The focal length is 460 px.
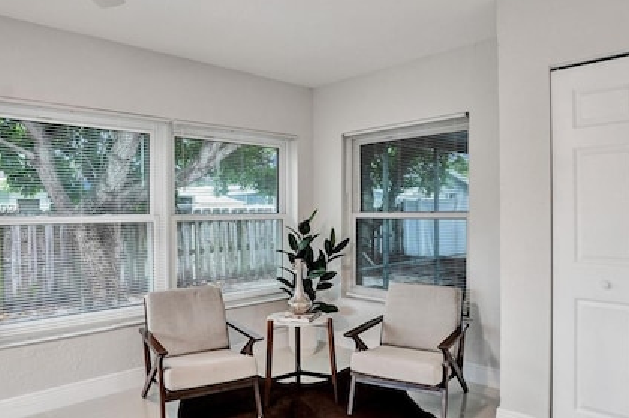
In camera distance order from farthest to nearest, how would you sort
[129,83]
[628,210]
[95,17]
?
[129,83]
[95,17]
[628,210]

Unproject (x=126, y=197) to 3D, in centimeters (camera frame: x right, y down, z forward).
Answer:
(-155, -10, 381)

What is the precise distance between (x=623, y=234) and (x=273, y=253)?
316 centimetres

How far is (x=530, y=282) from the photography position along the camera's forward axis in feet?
9.19

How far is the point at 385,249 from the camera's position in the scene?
452 centimetres

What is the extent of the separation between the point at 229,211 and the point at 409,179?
1.74 metres

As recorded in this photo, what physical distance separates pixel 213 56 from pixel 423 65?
1822 mm

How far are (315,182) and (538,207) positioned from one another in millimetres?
2659

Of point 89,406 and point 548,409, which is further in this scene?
point 89,406

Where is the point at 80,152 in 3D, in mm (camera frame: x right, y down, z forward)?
(-1805, -438, 3553)

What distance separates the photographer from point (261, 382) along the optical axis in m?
3.70

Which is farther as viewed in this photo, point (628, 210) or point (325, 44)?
point (325, 44)

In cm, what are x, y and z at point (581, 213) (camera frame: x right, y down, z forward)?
(151, 3, 264)

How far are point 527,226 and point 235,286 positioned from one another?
2763mm

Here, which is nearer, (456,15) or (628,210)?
(628,210)

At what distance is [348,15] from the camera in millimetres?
3162

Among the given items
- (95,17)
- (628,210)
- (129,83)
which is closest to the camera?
(628,210)

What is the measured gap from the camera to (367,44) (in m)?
3.72

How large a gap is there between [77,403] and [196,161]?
7.08ft

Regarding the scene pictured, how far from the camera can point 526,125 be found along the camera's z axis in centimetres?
282

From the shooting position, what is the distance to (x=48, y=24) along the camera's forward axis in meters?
3.25

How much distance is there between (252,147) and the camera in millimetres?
4716

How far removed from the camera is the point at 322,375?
146 inches
